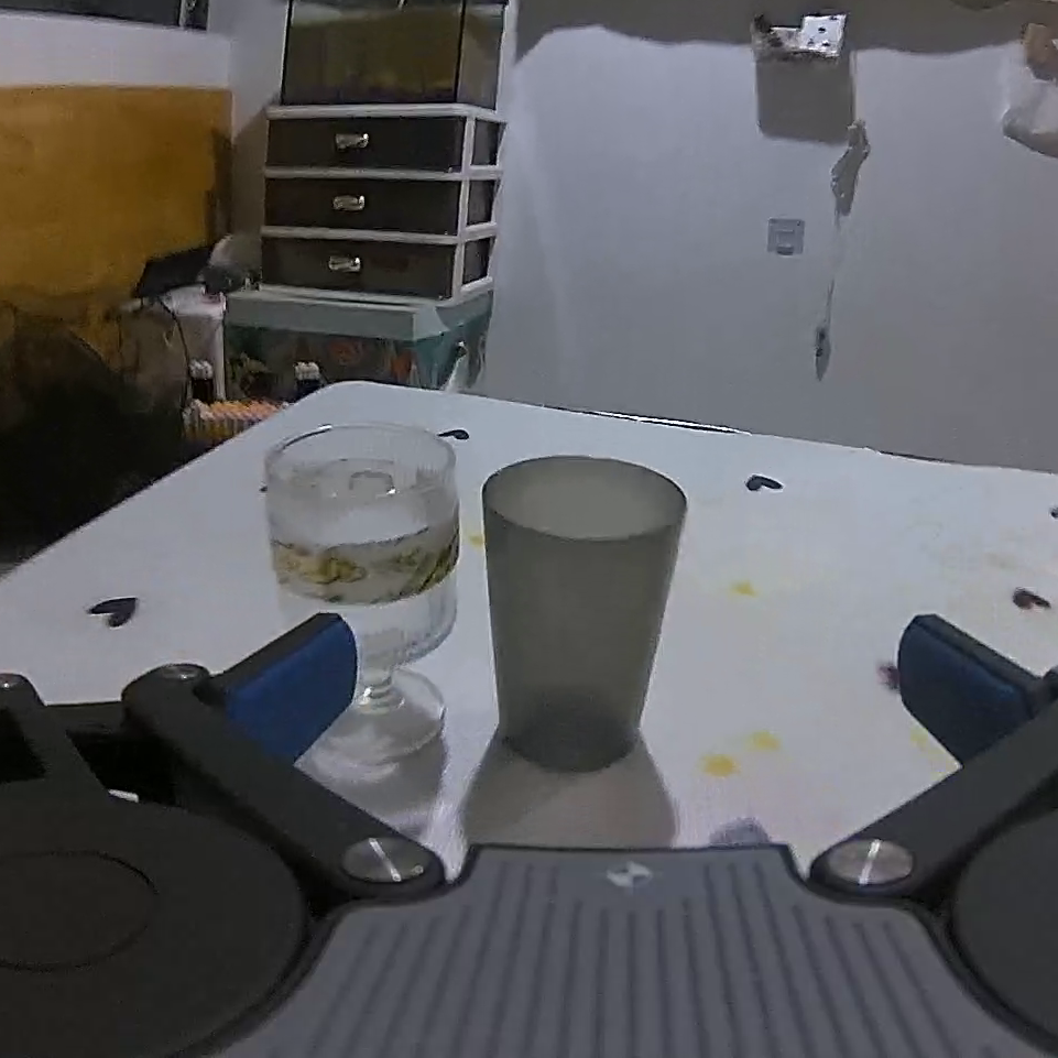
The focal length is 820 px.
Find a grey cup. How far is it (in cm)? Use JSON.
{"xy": [582, 533], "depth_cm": 30.2}
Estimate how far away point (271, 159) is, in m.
1.10
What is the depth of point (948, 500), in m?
0.61
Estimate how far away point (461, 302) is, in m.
1.20
